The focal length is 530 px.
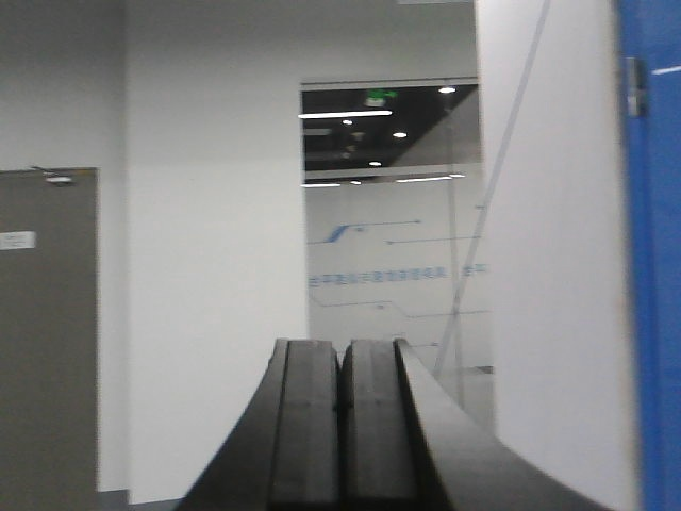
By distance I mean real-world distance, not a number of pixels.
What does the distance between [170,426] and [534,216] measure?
2529mm

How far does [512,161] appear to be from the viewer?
1.377 metres

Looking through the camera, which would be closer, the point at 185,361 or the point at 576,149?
the point at 576,149

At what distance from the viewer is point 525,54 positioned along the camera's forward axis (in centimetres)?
128.8

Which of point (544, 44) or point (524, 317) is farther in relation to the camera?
point (524, 317)

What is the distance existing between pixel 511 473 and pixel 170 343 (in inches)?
126.06

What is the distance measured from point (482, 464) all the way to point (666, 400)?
3.273ft

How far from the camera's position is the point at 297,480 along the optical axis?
0.240 ft

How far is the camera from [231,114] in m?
3.210

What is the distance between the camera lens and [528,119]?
127.6cm

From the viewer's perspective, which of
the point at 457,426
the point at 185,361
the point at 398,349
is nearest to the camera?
the point at 457,426

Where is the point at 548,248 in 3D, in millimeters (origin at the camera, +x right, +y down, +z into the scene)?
(478, 27, 1208)

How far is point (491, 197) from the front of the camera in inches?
58.76

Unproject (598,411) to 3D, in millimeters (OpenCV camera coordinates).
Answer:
(507, 344, 1037)

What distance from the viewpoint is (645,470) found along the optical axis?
3.037ft

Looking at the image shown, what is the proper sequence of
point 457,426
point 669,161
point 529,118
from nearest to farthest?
point 457,426
point 669,161
point 529,118

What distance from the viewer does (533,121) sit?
1.252 m

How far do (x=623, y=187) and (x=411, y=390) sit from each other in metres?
1.015

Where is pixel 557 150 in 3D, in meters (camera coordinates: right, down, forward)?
(0.478, -0.191, 1.163)

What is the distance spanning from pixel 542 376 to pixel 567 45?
74.6cm

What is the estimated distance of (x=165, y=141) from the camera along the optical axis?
3.161 meters

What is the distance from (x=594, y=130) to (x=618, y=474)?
25.75 inches

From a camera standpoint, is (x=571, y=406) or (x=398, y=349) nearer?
(x=398, y=349)
